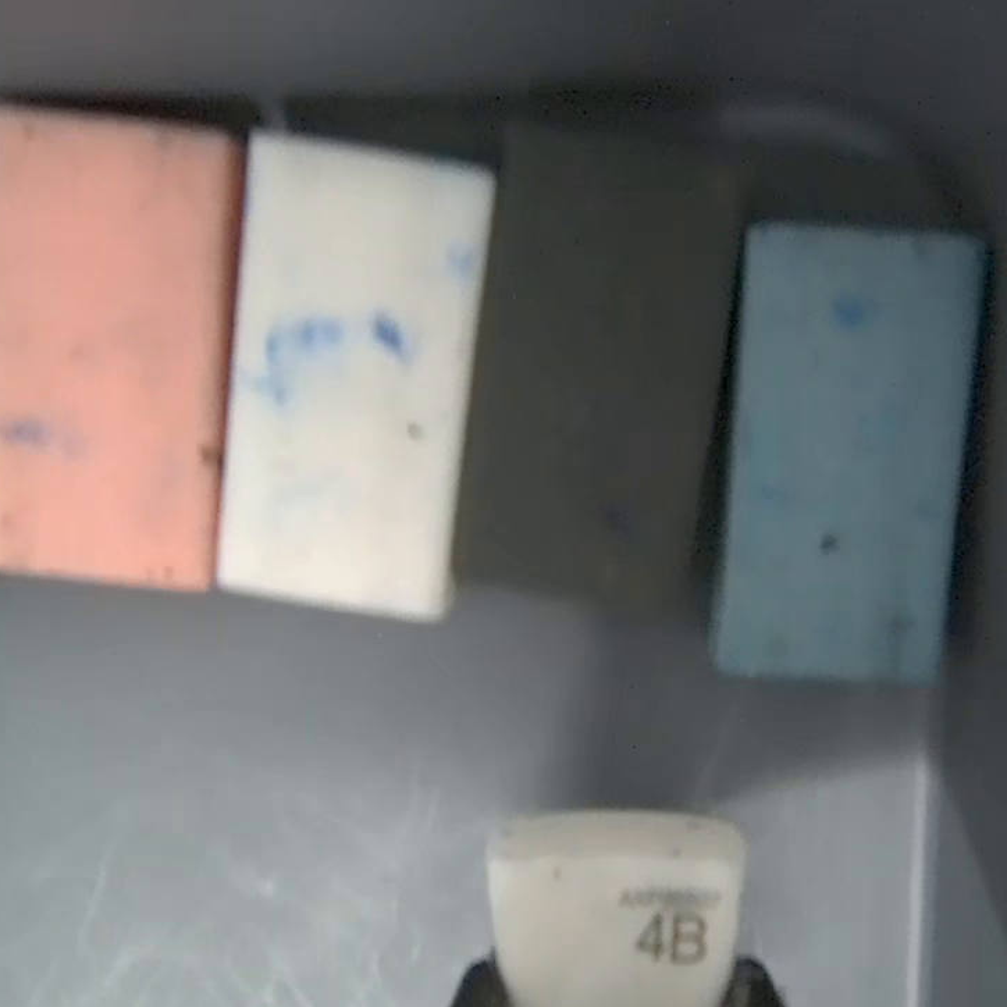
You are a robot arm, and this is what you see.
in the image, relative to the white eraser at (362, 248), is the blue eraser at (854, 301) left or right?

right

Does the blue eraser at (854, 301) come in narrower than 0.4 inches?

No.

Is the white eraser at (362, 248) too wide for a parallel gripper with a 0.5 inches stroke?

Yes.

